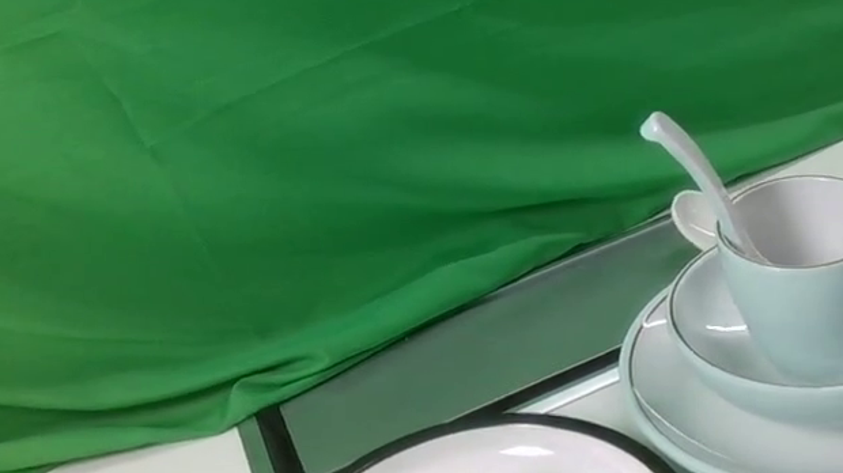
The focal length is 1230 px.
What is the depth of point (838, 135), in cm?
76.5
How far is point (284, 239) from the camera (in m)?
0.653
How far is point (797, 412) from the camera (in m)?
0.503
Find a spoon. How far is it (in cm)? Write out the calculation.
Pixel: (664, 133)
Edge pixels: (649, 115), (756, 249)
Size in pixels = √((756 − 649)² + (249 − 115)²) = 171 px
Real size ≈ 7.9 cm
Depth = focal length × real size ÷ size in pixels = 1230 × 7.9 ÷ 171 = 56.8 cm
